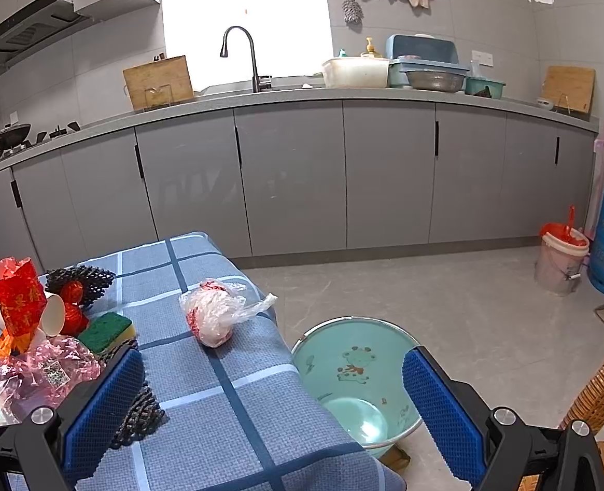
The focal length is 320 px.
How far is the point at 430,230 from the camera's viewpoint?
1.433 m

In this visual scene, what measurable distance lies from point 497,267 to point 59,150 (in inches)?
85.27

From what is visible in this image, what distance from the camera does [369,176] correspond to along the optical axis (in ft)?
4.272

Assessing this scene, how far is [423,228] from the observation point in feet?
4.675

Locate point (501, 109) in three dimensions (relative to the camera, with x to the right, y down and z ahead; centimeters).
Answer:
(93.3, -63.1, 117.7)

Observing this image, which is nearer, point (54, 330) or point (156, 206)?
point (54, 330)

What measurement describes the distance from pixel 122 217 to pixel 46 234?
523 mm

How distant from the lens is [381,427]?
0.536 meters

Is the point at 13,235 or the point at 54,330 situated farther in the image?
the point at 13,235

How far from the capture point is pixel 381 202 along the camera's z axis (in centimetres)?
135.8

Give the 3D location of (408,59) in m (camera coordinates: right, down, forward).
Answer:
(0.518, -0.872, 1.264)

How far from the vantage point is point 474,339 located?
0.980 m

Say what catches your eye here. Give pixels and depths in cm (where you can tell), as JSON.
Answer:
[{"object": "lined bucket", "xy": [562, 262]}, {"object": "teal basin", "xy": [354, 376], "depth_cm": 57.0}]

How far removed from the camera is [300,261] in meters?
1.472

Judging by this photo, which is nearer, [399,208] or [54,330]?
[54,330]

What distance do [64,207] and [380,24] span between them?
1.964m

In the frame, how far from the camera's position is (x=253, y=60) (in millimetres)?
1407

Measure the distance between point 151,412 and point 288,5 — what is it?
6.308ft
